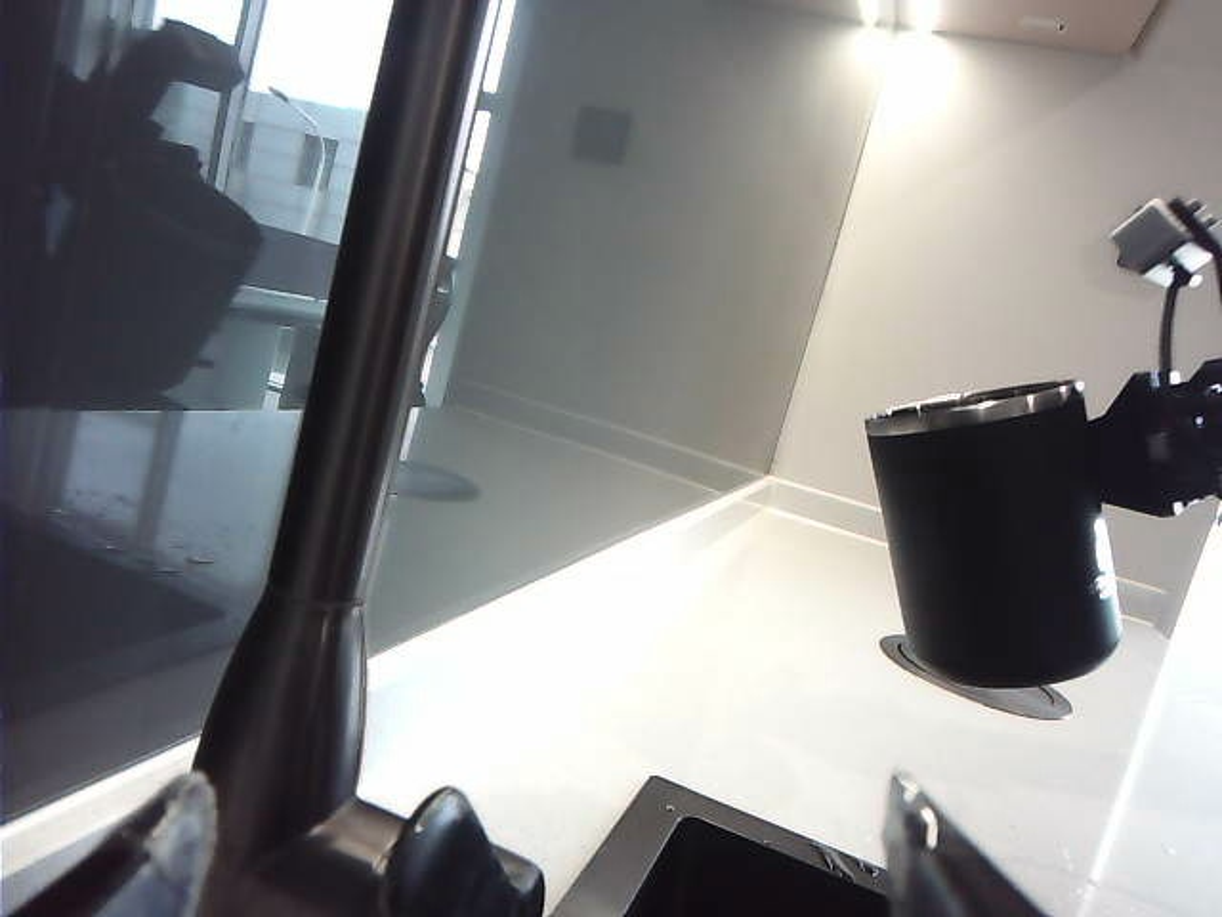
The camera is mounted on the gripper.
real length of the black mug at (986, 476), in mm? 117 millimetres.
